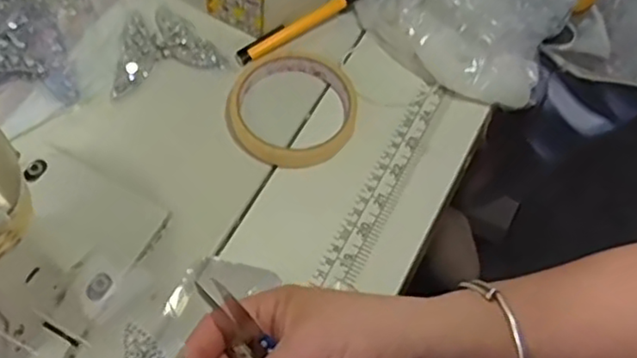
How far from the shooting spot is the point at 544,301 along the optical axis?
339 mm

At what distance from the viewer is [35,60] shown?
472mm

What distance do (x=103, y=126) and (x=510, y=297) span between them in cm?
29.6

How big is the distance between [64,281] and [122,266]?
0.045 meters

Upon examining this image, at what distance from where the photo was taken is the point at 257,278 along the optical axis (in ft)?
1.356

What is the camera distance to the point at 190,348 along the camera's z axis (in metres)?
0.309

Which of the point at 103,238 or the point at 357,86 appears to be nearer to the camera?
the point at 103,238

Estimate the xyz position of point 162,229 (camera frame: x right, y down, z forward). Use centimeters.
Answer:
(-10.2, 3.3, 43.6)

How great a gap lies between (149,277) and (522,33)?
0.295 meters

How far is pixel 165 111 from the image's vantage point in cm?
49.1

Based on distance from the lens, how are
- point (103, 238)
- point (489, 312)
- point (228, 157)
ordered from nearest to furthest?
point (489, 312) → point (103, 238) → point (228, 157)

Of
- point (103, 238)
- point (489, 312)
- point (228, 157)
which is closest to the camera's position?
point (489, 312)

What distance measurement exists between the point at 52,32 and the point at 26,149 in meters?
0.092

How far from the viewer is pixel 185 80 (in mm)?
495

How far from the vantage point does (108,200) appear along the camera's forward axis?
0.445 m

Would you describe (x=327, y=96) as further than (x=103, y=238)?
Yes

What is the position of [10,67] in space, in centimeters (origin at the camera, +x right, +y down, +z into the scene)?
(-21.6, -7.8, 46.4)

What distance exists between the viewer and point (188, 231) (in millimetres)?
438

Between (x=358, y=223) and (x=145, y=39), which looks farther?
(x=145, y=39)

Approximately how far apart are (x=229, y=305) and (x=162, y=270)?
0.402 ft

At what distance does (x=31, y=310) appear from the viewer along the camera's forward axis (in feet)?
1.269

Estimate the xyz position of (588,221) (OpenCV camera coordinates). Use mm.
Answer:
(712, 113, 1795)

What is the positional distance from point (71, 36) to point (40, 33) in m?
0.022
